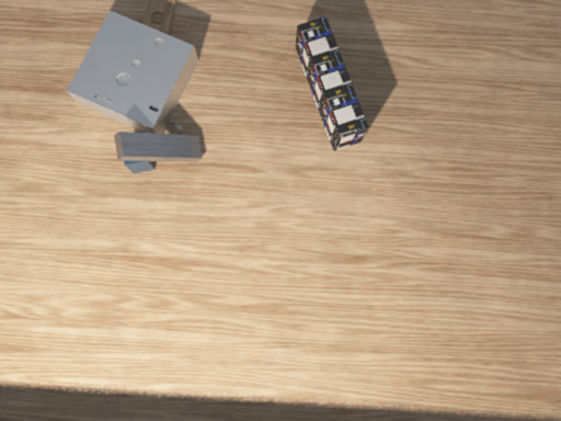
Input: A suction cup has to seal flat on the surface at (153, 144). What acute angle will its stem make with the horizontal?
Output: 50 deg.
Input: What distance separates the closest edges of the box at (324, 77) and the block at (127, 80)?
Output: 20 centimeters.
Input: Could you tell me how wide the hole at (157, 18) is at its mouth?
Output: 3 centimeters.
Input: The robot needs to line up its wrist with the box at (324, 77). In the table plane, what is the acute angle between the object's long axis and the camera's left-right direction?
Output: 71 deg.
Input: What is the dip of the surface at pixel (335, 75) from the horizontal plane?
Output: 0 deg.
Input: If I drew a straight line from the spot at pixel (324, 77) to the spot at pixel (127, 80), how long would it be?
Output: 37 centimeters.
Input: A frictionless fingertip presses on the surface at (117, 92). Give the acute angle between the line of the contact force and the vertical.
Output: 0 deg.
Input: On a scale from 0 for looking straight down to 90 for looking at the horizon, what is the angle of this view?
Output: 9 deg.
